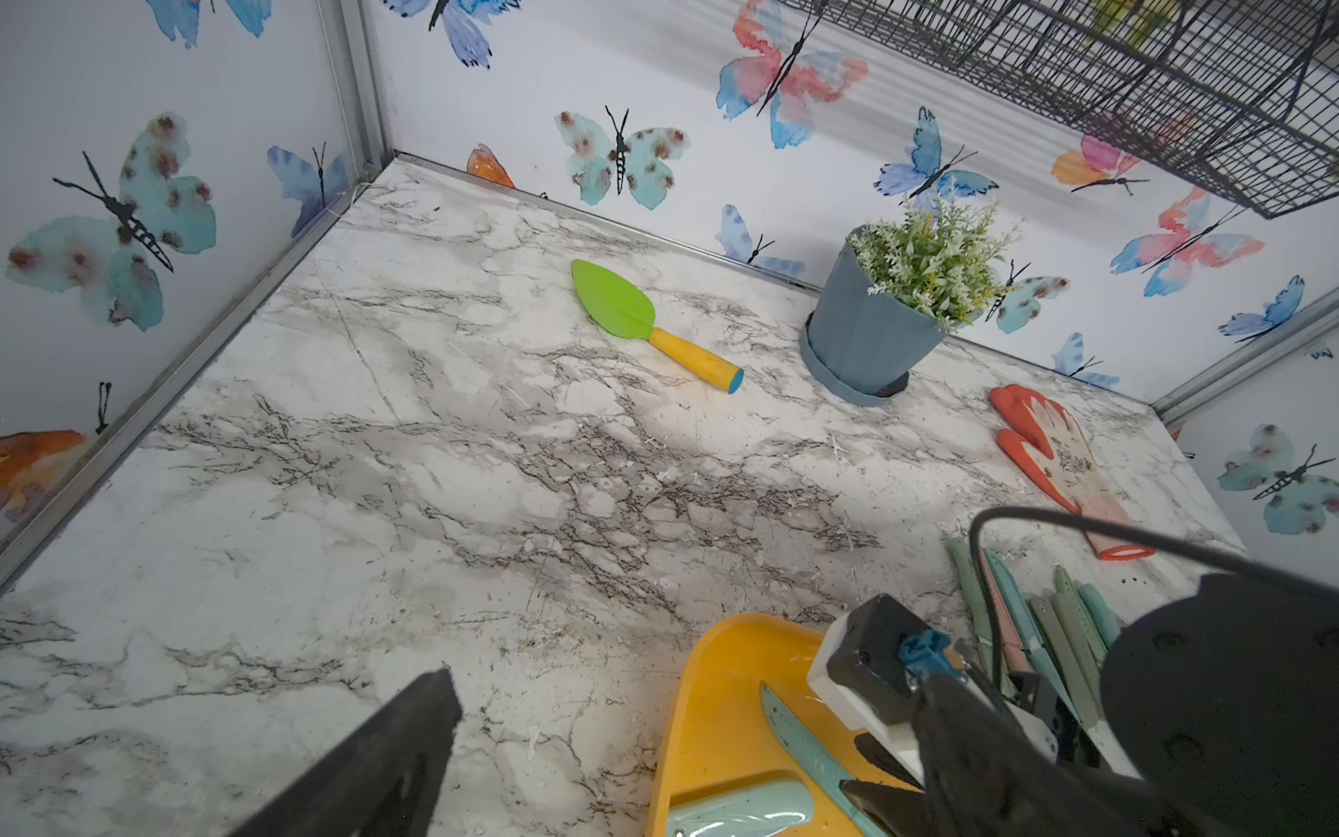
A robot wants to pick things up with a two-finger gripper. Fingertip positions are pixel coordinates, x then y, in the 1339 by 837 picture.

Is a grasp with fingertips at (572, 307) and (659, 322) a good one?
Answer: Yes

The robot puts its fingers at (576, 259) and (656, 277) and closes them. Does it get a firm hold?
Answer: No

